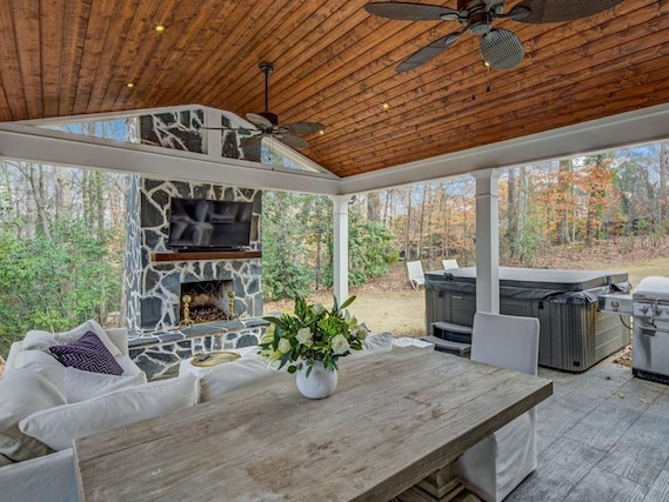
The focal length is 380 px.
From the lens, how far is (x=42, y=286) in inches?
244

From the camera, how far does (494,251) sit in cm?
482

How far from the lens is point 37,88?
3.61 m

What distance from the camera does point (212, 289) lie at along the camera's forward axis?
20.4 feet

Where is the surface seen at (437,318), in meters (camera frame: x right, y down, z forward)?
(1.56, 1.01, 5.73)

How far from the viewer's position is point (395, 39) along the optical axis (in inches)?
132

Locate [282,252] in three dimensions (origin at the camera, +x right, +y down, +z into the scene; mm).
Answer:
(-1232, 31, 9080)

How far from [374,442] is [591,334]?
424cm

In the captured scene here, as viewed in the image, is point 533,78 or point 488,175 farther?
point 488,175

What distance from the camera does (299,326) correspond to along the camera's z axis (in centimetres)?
174

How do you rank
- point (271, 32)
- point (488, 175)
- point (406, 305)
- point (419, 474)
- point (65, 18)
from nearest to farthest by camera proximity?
1. point (419, 474)
2. point (65, 18)
3. point (271, 32)
4. point (488, 175)
5. point (406, 305)

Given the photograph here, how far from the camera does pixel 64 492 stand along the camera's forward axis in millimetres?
1424

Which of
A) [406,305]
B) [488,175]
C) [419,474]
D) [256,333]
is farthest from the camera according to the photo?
[406,305]

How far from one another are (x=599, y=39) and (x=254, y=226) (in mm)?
4887

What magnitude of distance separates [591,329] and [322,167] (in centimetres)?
462

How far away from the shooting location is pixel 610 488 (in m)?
2.34

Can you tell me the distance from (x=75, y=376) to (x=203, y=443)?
1.09 metres

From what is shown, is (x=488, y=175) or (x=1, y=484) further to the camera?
(x=488, y=175)

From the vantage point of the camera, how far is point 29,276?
602 centimetres

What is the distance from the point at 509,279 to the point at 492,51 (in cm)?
353

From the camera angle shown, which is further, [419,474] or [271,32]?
[271,32]

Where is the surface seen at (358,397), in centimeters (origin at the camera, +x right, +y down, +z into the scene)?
(11, 68, 177)

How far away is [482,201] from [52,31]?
4.57 metres
